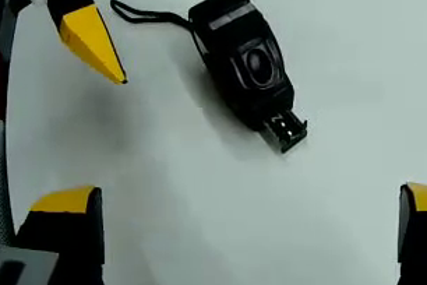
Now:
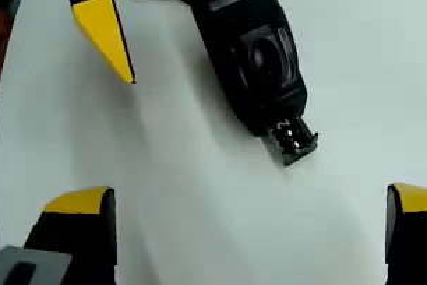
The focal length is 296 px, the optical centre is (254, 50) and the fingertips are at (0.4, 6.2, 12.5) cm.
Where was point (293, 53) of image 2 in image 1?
[280, 58]
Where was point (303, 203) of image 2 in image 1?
[298, 186]
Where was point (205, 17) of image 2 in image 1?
[206, 36]
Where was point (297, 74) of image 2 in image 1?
[284, 75]
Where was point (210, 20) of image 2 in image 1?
[210, 38]
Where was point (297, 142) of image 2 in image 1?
[290, 131]
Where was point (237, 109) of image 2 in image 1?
[236, 111]
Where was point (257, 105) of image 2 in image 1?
[252, 105]
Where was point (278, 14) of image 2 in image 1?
[265, 28]
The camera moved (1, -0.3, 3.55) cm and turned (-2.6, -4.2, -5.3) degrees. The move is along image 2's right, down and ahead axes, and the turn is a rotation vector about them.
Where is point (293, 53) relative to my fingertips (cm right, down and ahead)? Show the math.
Match in image 1: (280, 58)
Lens distortion: small
Corrected for the turn = (280, 58) rotated by (2.6, 4.2, 5.3) degrees = (302, 48)
Shift in x = 302 − 293 = 9 px, too small to triangulate
Depth ≈ 15.8 cm
Right of the camera = (x − centre x) × depth ÷ focal length = (293 − 254) × 15.8 ÷ 296 = 2.1 cm
Down from the camera = (y − centre y) × depth ÷ focal length = (53 − 50) × 15.8 ÷ 296 = 0.2 cm
Offset = (right, down, depth) − fingertips = (2.1, 0.2, 15.8) − (0.4, 6.2, 12.5) = (1.7, -6.0, 3.3) cm
Between the fingers? no
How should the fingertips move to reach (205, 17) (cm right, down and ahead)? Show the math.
Match in image 1: (206, 36)
Lens distortion: small
Corrected for the turn = (206, 36) rotated by (2.6, 4.2, 5.3) degrees = (230, 19)
Shift in x = 230 − 205 = 25 px
Pixels from centre = 230 − 254 = -24 px
Depth = (focal length × move right − pixels from centre × move ahead) ÷ shift = (296 × 1 − (-24) × 3.55) ÷ 25 = (296 − (-85.2)) ÷ 25 = 381.2 ÷ 25 = 15.2 cm
Right of the camera = (x − centre x) × depth ÷ focal length = (205 − 254) × 15.2 ÷ 296 = -2.5 cm
Down from the camera = (y − centre y) × depth ÷ focal length = (17 − 50) × 15.2 ÷ 296 = -1.7 cm
Offset = (right, down, depth) − fingertips = (-2.5, -1.7, 15.2) − (0.4, 6.2, 12.5) = (-2.9, -7.9, 2.7) cm
Between the fingers? no
